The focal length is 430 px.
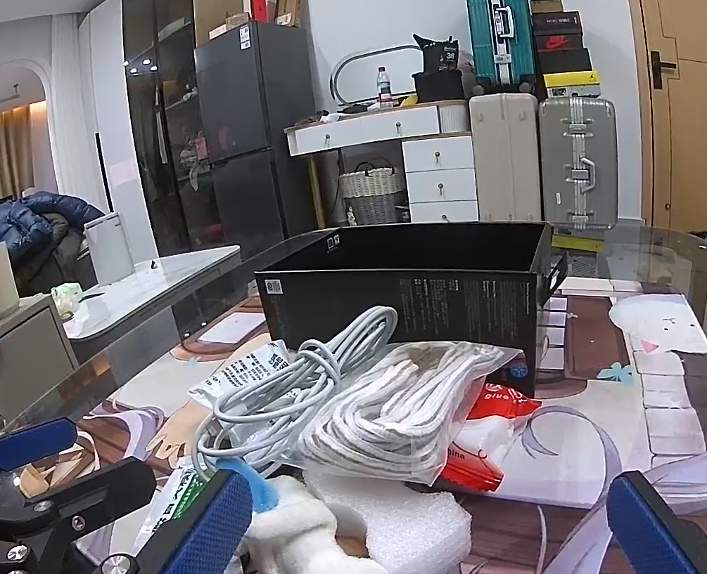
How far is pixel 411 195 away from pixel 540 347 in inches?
76.19

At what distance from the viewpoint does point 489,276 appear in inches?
8.19

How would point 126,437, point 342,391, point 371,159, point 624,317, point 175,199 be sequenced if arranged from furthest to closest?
point 175,199 > point 371,159 > point 624,317 > point 126,437 > point 342,391

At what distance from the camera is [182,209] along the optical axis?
112.71 inches

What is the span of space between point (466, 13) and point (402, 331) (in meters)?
2.40

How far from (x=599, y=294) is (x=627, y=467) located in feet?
0.72

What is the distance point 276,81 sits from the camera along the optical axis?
225.9 centimetres

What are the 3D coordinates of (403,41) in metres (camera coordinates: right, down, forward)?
(0.217, -1.429, 2.191)

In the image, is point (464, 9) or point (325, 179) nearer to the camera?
point (464, 9)

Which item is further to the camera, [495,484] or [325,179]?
[325,179]

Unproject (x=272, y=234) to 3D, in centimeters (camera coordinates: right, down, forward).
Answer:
(-47.5, -31.3, 249.1)

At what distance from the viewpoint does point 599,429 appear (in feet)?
0.60

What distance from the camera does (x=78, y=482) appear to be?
0.12 metres

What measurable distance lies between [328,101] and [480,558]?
106.51 inches

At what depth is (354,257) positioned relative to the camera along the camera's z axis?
1.233ft

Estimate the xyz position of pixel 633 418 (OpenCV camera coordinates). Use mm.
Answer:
(144, 65, 182)

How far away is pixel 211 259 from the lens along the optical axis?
1.21m

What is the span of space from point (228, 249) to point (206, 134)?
1.55 metres

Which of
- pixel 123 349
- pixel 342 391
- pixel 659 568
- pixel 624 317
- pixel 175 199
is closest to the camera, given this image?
pixel 659 568

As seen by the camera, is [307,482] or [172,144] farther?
[172,144]

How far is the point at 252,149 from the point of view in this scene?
2.34m

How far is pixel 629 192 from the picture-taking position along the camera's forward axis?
197.9 centimetres

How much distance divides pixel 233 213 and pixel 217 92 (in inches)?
30.12
